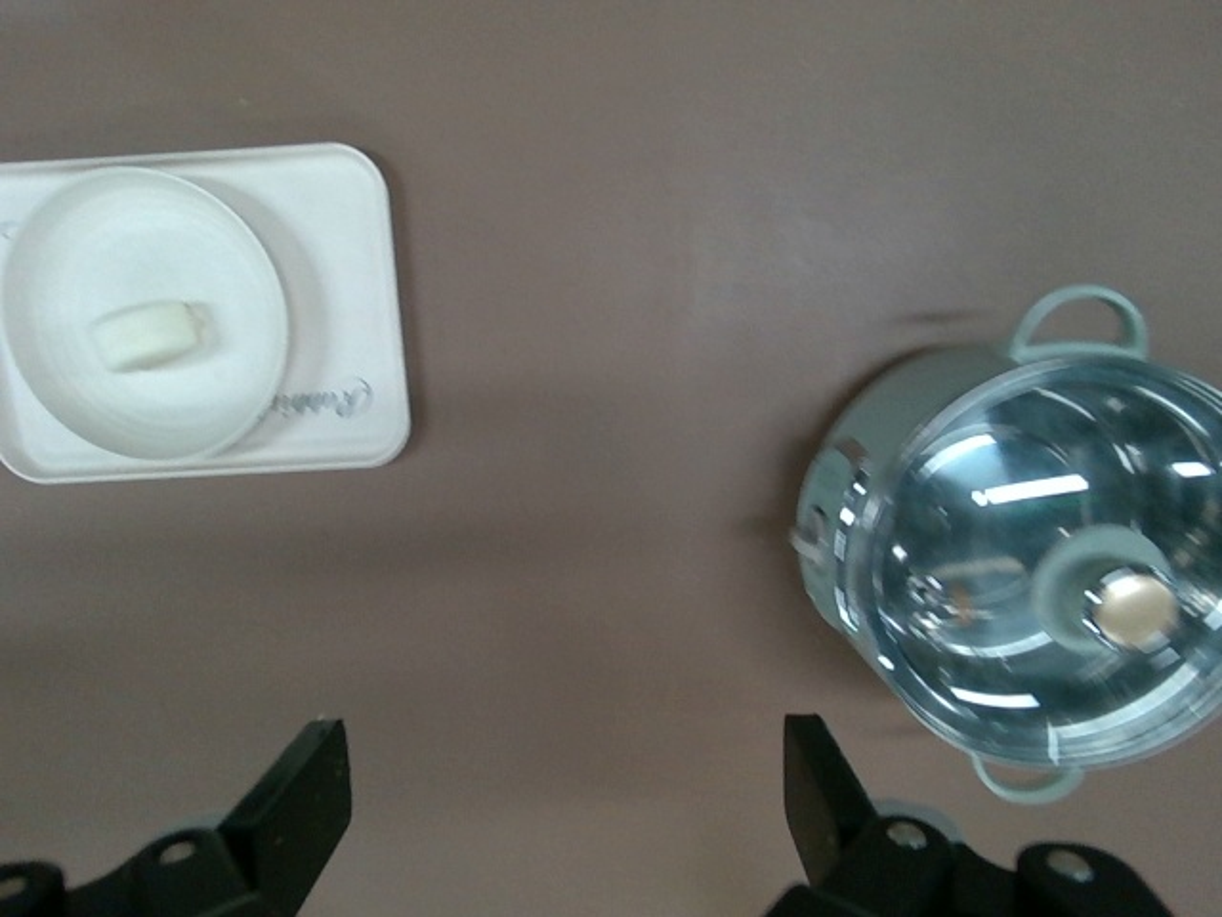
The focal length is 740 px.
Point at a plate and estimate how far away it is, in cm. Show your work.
Position in the image: (125, 239)
Edges: (39, 209), (253, 423)
Apparent size = sqrt((253 - 39)^2 + (423 - 209)^2) = 303 px
Real size ≈ 20.5 cm
Distance = focal length * real size / apparent size = 740 * 20.5 / 303 = 50.1 cm
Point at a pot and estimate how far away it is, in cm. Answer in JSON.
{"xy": [1007, 533], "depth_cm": 49.2}
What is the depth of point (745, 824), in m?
0.59
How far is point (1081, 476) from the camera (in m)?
0.49
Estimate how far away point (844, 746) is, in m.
0.58
